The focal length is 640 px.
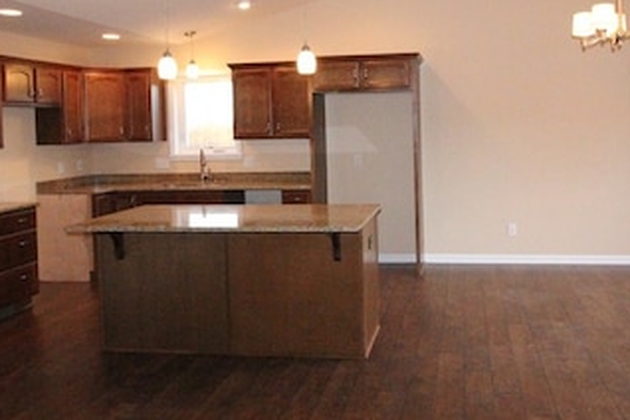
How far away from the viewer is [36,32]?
19.8ft

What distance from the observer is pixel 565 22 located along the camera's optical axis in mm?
6074

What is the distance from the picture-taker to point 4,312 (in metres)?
5.41

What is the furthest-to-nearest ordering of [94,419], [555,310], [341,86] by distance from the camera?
[341,86] → [555,310] → [94,419]

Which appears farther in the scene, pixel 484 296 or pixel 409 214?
pixel 409 214

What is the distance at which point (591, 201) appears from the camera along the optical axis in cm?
627

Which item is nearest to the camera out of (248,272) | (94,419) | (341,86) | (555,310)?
(94,419)

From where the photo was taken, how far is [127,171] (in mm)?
7312

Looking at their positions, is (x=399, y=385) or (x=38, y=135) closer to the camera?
(x=399, y=385)

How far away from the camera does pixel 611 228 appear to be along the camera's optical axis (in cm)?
627

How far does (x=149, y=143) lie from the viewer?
7206 mm

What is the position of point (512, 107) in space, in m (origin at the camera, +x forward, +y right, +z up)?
(6.30, 2.00, 1.03)

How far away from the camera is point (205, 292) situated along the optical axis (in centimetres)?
425

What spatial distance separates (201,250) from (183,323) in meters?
0.50

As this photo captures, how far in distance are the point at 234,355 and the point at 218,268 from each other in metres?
0.57

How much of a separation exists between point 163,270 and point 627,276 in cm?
418

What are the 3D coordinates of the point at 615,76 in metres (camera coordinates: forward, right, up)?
(6.05, 2.98, 1.32)

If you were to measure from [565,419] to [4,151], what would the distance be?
17.2ft

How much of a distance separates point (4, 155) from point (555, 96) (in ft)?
17.2

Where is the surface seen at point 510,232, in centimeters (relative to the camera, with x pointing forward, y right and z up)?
(649, 201, -23)

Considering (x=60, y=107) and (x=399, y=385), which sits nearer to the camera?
(x=399, y=385)

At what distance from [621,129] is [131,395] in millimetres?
5013

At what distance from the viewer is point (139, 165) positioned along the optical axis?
7.27 meters
